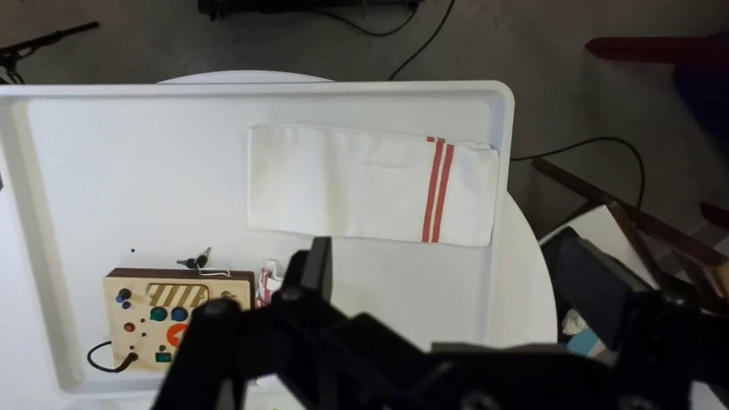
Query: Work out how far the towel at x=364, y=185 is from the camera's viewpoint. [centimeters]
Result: roughly 57.4 centimeters
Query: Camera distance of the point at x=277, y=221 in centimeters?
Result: roughly 58.1 centimeters
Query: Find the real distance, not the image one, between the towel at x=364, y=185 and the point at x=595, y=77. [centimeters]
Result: roughly 107.1 centimeters
